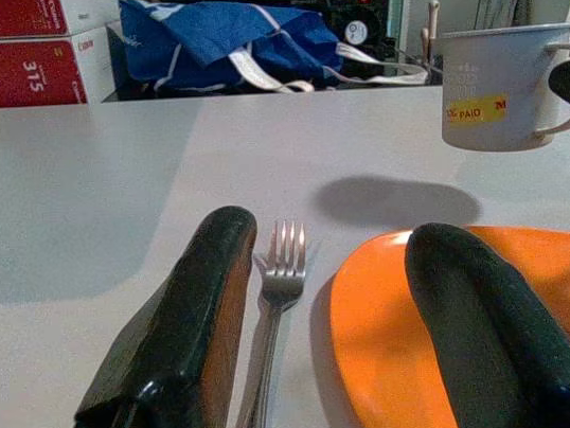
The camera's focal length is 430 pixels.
How far away does the fork at (275, 290) sit from the point where this was shot? Reply in plain English. It's about 10.3 in away.
For this photo, is the surface at (3, 247) or the surface at (268, 28) closer to the camera? Reply in plain English. The surface at (3, 247) is in front.
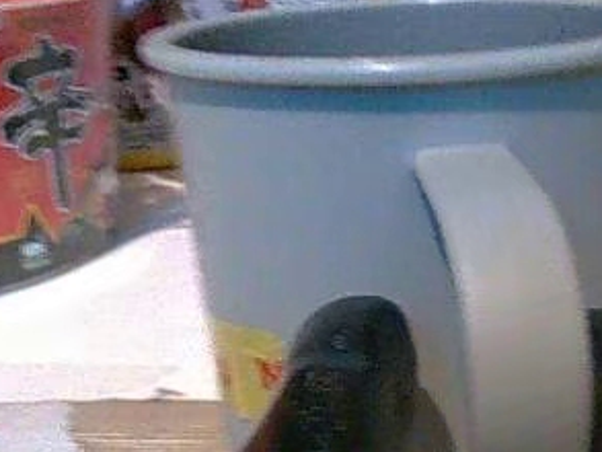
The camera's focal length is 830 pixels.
How far away does the grey mug at (372, 190) sit from the point where this was shot? Reply in plain English. It's about 4.3 in away.
For this photo, is the surface at (385, 327) or the surface at (247, 294) closer to the camera? Reply in plain English. The surface at (385, 327) is in front.
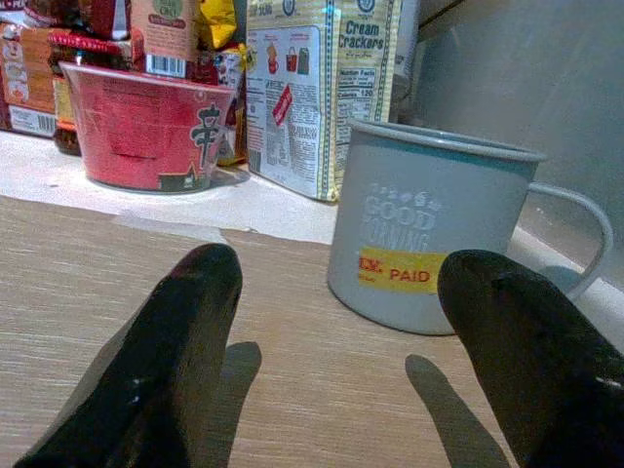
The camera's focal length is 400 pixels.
How far away does the cracker box at (312, 87) sit from the point where this was shot? Reply in plain English. It's about 12.4 in away.
For this photo, is the red bowl at (147, 127) or the grey mug at (429, 240) closer to the camera? Reply in plain English. The grey mug is in front.
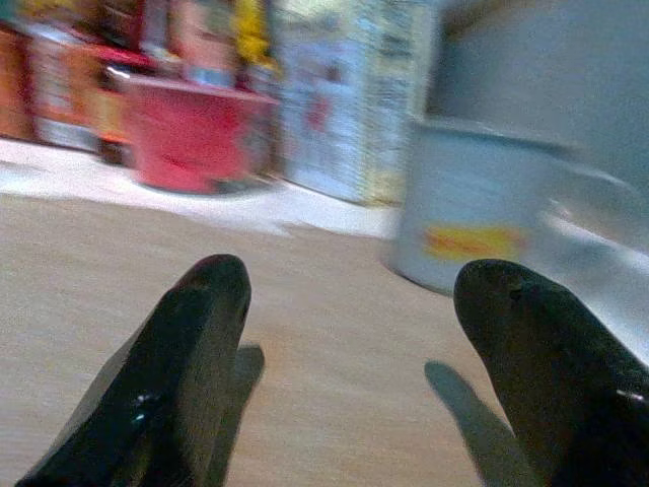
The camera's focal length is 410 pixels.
How far away does the mug at (478, 208) sit from the point where this was shot? Reply in plain English. It's about 7.3 in away.
For this photo, is the surface at (409, 395) or the surface at (311, 182) closer to the camera? Reply in plain English. The surface at (409, 395) is in front.
